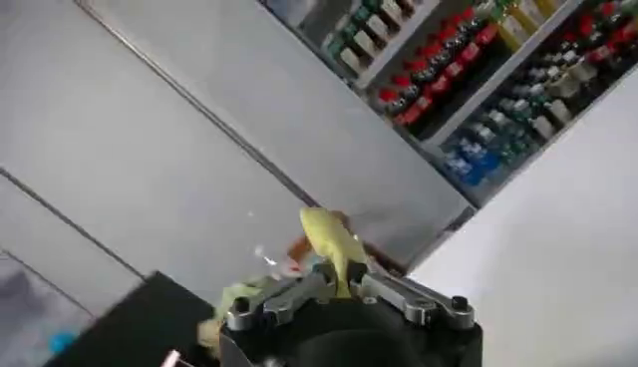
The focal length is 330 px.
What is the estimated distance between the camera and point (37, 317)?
2280 mm

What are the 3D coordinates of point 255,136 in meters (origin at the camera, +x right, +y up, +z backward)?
(-0.371, 0.298, -1.903)

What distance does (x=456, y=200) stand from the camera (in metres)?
1.919

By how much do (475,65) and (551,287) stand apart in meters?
1.052

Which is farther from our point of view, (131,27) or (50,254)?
(50,254)

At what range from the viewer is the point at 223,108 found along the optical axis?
186.5cm

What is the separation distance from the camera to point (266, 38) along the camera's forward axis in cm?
173.1

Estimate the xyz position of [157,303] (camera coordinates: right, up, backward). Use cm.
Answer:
(-44.7, -31.8, -89.7)

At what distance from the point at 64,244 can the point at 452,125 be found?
2.493 metres

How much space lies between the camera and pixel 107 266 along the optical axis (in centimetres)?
222.4

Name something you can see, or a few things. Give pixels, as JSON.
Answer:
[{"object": "cloth", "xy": [332, 239]}]

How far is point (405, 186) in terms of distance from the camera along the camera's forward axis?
191.7cm

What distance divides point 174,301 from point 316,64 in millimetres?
1324

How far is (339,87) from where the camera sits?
1768 millimetres

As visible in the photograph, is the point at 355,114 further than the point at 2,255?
No

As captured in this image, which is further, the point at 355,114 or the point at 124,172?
the point at 124,172

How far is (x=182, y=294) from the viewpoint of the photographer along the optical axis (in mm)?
1029

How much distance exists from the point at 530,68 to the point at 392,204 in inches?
38.07
